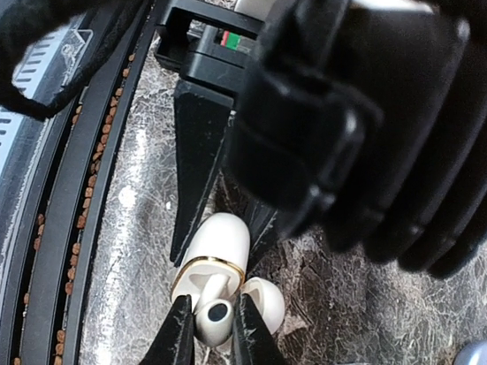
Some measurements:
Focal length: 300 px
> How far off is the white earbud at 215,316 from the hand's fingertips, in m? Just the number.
0.018
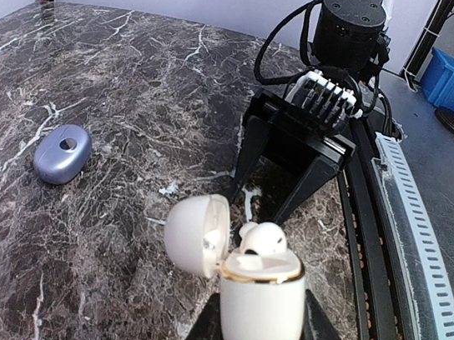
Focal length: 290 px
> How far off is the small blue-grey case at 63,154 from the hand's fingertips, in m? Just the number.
0.205
